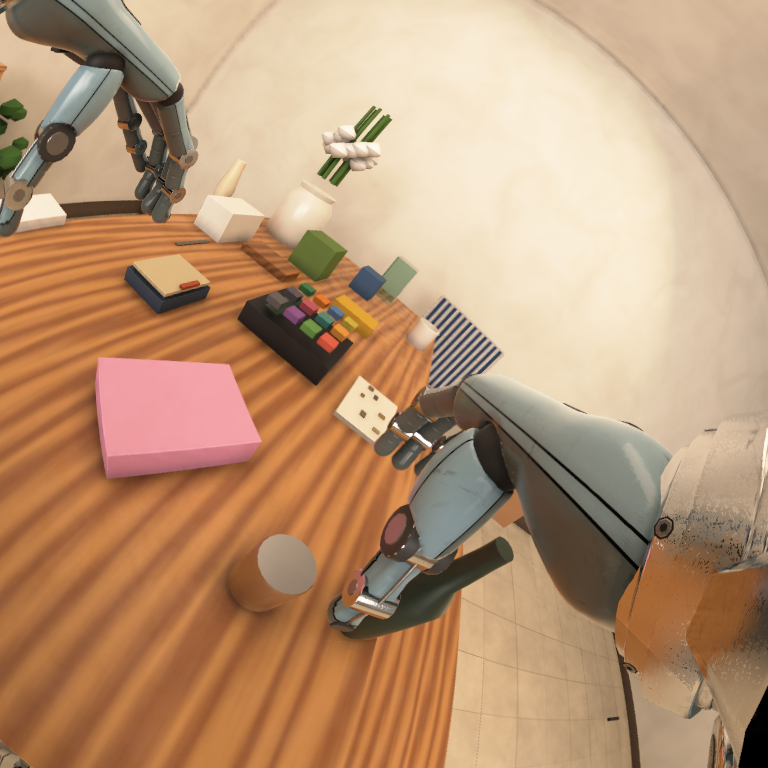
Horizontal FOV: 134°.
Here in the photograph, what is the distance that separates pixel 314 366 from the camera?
0.637m

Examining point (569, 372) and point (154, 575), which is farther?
point (569, 372)

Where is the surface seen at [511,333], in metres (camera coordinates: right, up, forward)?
(0.764, 0.303, 1.856)

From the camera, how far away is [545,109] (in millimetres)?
1257

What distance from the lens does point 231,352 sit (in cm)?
55.0

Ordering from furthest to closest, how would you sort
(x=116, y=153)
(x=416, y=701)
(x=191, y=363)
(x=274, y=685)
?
(x=116, y=153) > (x=416, y=701) > (x=191, y=363) > (x=274, y=685)

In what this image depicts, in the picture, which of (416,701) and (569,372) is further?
(569,372)

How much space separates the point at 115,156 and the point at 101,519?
2.546m

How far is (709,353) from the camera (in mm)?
1555

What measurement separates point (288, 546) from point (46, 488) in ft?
0.886

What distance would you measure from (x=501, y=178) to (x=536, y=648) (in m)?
2.844

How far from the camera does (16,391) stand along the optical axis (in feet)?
0.699

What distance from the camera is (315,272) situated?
41.16 inches

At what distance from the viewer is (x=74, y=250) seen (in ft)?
1.301

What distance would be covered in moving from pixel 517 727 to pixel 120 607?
6.407 feet

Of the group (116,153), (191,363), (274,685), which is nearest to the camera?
(274,685)

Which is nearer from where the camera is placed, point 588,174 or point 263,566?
point 263,566

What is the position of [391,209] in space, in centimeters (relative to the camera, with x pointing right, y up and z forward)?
(4.3, 99.6, 169.8)

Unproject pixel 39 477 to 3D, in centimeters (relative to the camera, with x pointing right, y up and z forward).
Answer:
(-35.5, -9.6, 19.4)

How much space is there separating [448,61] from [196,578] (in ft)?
7.778

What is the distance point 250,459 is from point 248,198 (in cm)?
202.8

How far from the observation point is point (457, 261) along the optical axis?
1753 mm

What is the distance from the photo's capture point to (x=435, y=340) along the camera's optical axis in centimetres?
163.5
